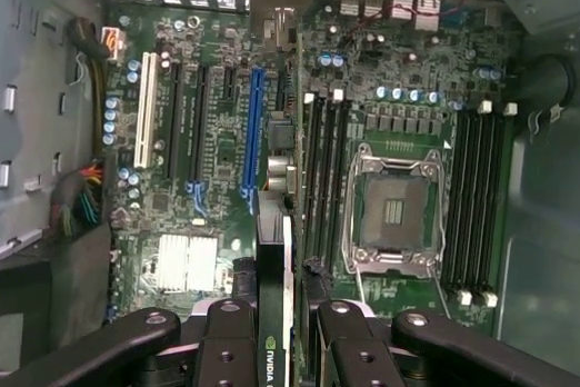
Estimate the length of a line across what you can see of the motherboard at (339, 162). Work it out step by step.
Actual size ≈ 31.4 cm
Opposite edges: (106, 152), (506, 170)
Size in pixels = sqrt((506 - 106)^2 + (170 - 152)^2) = 400 px
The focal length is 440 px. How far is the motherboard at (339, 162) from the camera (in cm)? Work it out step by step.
Distance from the camera = focal length * actual size / size in pixels = 440 * 31.4 / 400 = 34.5 cm
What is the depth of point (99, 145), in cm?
33.3
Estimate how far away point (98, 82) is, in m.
0.327
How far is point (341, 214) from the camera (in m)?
0.342
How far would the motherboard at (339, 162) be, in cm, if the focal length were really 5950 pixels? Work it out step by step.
Distance from the camera = focal length * actual size / size in pixels = 5950 * 31.4 / 400 = 467.1 cm
